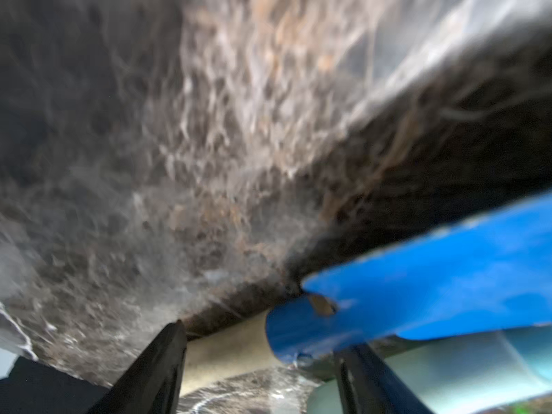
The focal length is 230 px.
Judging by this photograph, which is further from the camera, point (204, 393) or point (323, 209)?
point (204, 393)

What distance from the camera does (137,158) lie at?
58mm

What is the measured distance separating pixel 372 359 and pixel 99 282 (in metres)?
0.113

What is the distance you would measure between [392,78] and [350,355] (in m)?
0.077

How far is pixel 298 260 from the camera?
0.248 ft

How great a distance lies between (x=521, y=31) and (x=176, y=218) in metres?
0.081

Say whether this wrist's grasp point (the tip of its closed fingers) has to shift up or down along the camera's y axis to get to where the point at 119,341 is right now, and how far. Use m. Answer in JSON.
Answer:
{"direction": "down", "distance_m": 0.034}

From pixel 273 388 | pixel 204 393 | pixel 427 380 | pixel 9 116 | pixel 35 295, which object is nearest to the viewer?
pixel 9 116

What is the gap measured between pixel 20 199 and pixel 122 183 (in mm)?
45

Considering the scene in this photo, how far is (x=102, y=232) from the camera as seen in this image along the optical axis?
79mm

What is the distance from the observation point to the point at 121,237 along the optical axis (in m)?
0.079

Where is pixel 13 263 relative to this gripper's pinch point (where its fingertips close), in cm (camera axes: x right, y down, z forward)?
(-11.7, -2.3, 0.4)

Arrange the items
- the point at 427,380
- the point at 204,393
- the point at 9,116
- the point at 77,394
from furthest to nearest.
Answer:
the point at 77,394 > the point at 204,393 > the point at 427,380 > the point at 9,116

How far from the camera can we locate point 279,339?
0.076m

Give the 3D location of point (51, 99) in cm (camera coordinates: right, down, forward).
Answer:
(-5.3, -2.4, 5.0)

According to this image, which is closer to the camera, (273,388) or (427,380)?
(427,380)

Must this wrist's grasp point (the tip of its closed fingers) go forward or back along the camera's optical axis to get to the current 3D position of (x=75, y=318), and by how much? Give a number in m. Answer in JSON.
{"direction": "forward", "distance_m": 0.035}

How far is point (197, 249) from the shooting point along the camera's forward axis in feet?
0.255

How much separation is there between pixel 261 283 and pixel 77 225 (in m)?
0.069

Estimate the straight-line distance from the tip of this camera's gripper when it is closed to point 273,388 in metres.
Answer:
0.091

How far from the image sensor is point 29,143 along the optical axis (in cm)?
5.8

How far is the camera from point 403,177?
5.4cm

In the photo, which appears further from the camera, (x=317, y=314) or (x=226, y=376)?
(x=226, y=376)

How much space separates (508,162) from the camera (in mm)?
50

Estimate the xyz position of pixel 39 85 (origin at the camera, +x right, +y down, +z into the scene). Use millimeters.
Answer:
(-54, -26, 48)

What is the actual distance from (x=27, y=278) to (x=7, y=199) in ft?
0.197

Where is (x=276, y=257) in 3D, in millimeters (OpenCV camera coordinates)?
(0, 15, 76)
